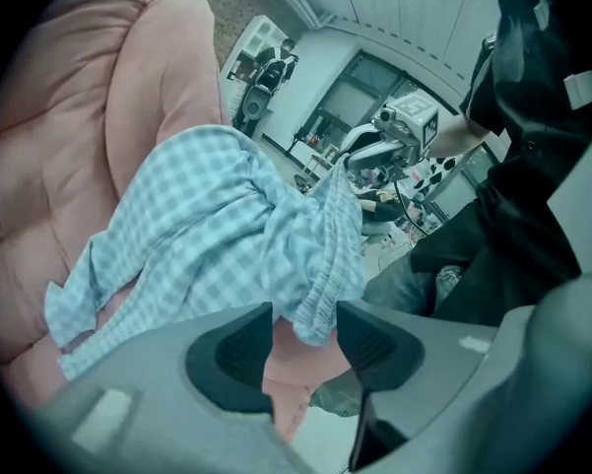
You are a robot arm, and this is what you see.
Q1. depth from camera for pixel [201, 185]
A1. I'd estimate 13.5 centimeters.

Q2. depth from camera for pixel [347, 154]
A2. I'd estimate 19.8 centimeters.

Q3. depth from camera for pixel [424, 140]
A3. I'd estimate 15.7 centimeters.

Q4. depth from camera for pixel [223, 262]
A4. I'd estimate 13.1 centimeters.

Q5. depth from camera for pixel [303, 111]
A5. I'd estimate 219.4 centimeters.

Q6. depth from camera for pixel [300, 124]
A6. I'd estimate 232.3 centimeters.

